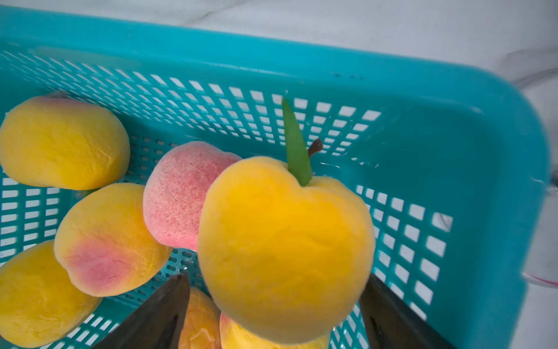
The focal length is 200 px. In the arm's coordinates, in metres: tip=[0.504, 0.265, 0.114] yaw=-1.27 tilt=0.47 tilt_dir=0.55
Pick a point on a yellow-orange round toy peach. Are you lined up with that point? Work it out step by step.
Yellow-orange round toy peach: pixel (284, 247)
Spot straight below the gripper: (273, 286)
Offset right in the picture ≈ 0.006 m
Offset up in the picture ≈ 0.027 m
Picture right, in the arm's axes = (cos(yaw), sin(yaw)) = (cos(-1.27), sin(-1.27)) = (0.296, -0.955)
Picture up, in the arm's axes = (-sin(yaw), cos(yaw)) = (0.955, 0.296)
Move = offset right × picture right + offset up × picture up = 0.006 × (0.296, -0.955) + 0.027 × (0.955, 0.296) = (0.028, 0.002) m
Target = tip + move = (0.504, 0.265) + (0.028, 0.002) = (0.532, 0.267) m
Length of the move = √(0.028² + 0.002²) = 0.028 m
Lined up (within 0.02 m)? 0.028 ≥ 0.02, so no
